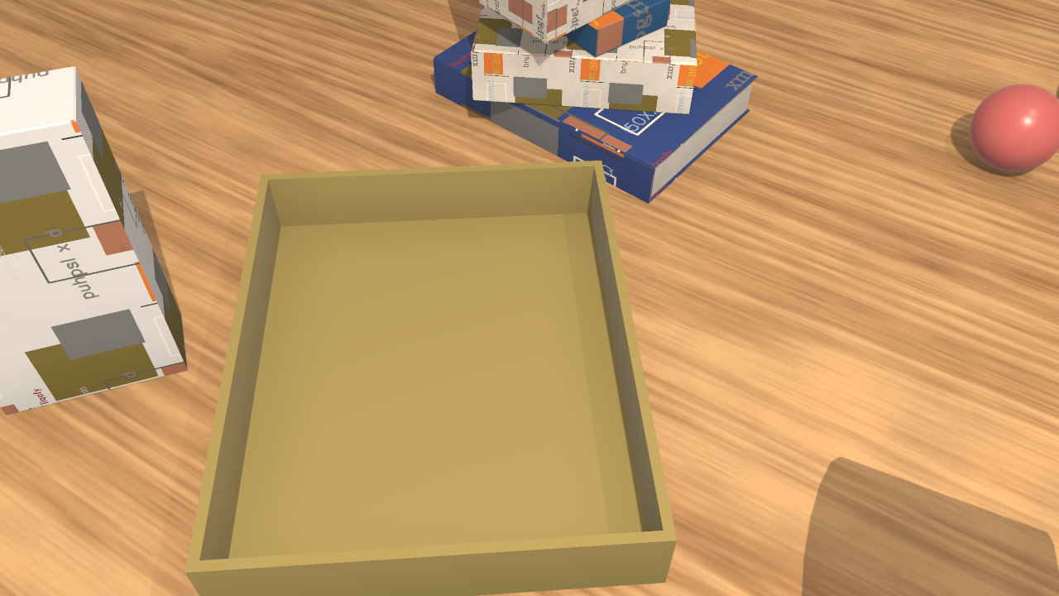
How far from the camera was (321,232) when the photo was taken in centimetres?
55.8

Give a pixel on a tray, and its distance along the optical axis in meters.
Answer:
[432, 393], 0.477 meters

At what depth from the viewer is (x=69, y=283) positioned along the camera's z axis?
1.385 ft

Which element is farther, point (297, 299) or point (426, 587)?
point (297, 299)

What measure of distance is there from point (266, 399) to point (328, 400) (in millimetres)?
32

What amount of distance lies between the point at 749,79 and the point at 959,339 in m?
0.228

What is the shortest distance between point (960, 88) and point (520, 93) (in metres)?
0.335

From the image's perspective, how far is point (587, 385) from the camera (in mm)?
482

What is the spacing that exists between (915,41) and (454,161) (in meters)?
0.386

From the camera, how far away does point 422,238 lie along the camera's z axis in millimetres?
555

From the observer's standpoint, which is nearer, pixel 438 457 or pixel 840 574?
pixel 840 574

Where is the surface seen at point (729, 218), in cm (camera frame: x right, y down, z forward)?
(12.7, -5.0, 57.4)

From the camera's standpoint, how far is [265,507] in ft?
1.418

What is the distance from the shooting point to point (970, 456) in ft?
1.502

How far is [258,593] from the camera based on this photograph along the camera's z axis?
389 millimetres

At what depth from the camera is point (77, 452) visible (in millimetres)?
455

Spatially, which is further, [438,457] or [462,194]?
[462,194]

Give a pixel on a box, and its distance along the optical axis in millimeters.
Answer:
[73,256], 412 millimeters

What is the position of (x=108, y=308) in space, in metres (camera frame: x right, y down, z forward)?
(-0.205, 0.005, 0.440)
